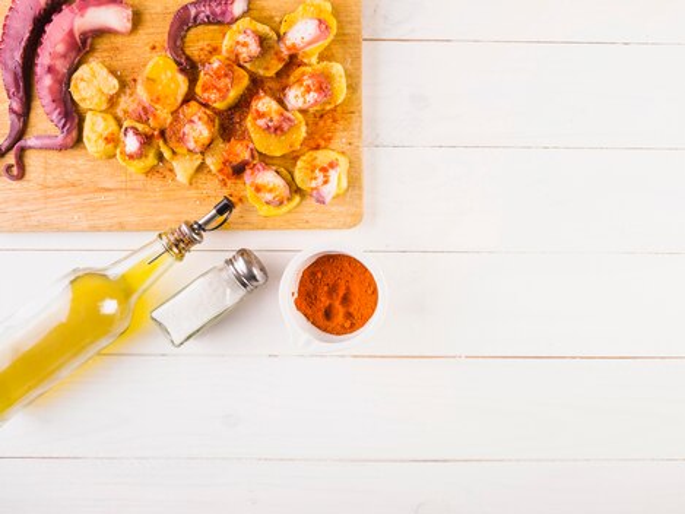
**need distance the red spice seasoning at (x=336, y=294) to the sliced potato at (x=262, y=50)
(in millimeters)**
approximately 203 mm

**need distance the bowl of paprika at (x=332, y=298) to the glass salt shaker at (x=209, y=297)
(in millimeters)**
approximately 100 mm

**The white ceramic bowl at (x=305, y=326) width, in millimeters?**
approximately 85 mm

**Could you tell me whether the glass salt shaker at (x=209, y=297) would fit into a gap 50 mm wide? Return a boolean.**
true

